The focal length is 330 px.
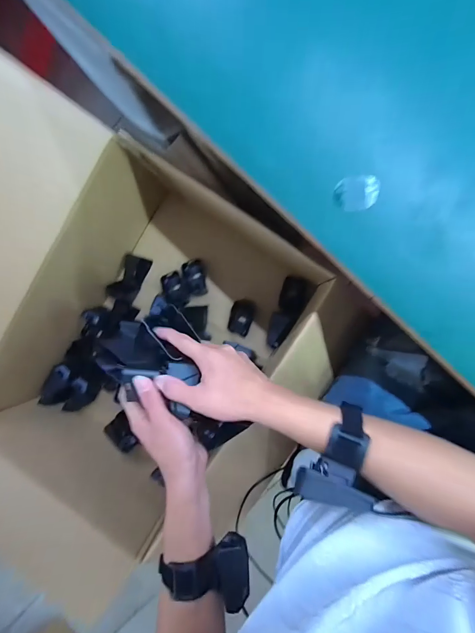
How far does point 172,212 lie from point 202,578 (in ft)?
1.866

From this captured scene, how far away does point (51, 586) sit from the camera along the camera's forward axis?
2.008 ft

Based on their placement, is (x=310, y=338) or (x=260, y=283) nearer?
(x=310, y=338)

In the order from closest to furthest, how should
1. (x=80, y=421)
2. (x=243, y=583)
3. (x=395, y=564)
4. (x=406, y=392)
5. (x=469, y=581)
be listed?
(x=469, y=581)
(x=395, y=564)
(x=243, y=583)
(x=406, y=392)
(x=80, y=421)

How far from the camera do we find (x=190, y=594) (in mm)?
335

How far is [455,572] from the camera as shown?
268mm

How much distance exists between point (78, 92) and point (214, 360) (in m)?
1.011

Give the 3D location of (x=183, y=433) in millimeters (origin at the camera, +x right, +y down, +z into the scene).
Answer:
(-58, 128, 352)

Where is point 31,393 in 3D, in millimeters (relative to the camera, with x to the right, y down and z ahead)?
(-384, 143, 611)

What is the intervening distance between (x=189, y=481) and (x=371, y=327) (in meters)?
0.320

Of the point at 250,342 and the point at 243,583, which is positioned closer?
the point at 243,583

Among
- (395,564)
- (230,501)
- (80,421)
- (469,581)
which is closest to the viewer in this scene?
(469,581)

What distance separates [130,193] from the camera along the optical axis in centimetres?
54.2

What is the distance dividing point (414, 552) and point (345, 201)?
336 millimetres

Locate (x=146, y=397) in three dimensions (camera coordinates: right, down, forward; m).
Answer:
(-0.098, 0.088, 0.352)

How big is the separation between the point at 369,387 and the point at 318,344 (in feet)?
0.295

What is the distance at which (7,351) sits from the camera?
0.507 metres

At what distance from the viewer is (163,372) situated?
37.2 cm

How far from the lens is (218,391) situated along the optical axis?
0.337 meters

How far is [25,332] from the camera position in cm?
51.7

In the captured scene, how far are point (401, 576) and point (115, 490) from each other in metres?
0.633

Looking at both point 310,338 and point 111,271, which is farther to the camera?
point 111,271

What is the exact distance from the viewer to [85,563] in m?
0.661
